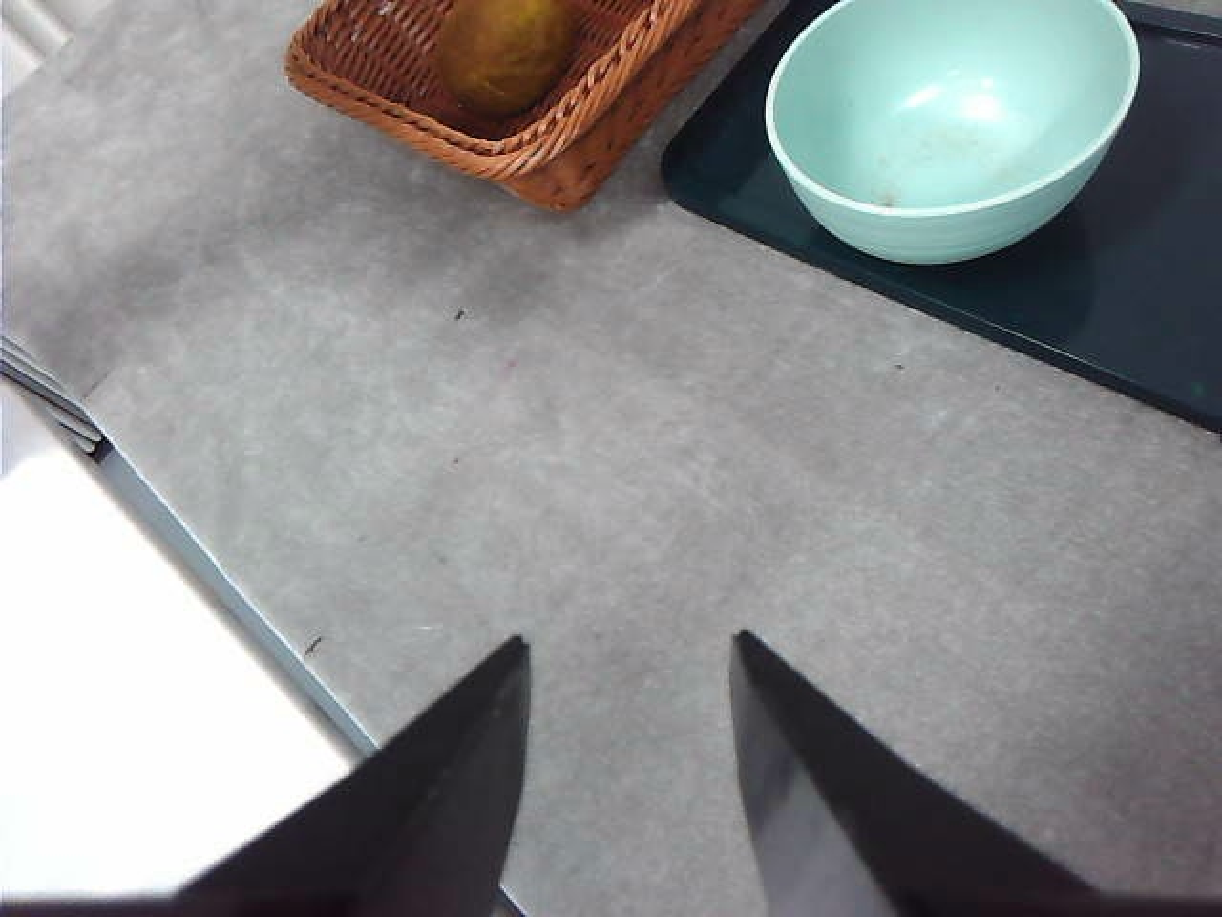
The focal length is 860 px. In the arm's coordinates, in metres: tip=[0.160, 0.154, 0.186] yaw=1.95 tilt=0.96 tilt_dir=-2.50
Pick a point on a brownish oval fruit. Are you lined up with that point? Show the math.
Brownish oval fruit: at (508, 48)
Spot straight below the gripper: (815, 831)
Error right in the picture ≈ -0.097 m
Error up in the picture ≈ 0.329 m
Picture right, in the arm's axes = (cos(yaw), sin(yaw)) = (cos(1.95), sin(1.95)) = (-0.370, 0.929)
Picture up, in the arm's axes = (-sin(yaw), cos(yaw)) = (-0.929, -0.370)
Move = error right · picture right + error up · picture up = -0.097 · (-0.370, 0.929) + 0.329 · (-0.929, -0.370) = (-0.270, -0.212) m
Goal = tip + move = (0.160, 0.154) + (-0.270, -0.212) = (-0.110, -0.058) m
Length of the move = √((-0.270)² + (-0.212)²) = 0.343 m
Lined up (within 0.02 m)? 0.343 ≥ 0.02, so no
